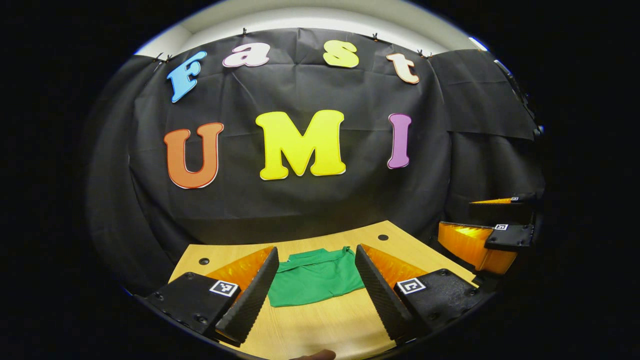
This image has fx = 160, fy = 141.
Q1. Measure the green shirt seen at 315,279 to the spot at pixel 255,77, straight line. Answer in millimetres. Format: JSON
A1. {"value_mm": 903}

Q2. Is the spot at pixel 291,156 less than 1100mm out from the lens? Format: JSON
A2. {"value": true}

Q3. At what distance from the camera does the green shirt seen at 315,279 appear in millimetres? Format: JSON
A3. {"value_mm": 444}

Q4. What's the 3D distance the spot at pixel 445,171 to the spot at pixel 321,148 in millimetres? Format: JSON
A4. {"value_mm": 655}

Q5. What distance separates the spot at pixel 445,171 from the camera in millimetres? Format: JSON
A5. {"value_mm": 636}

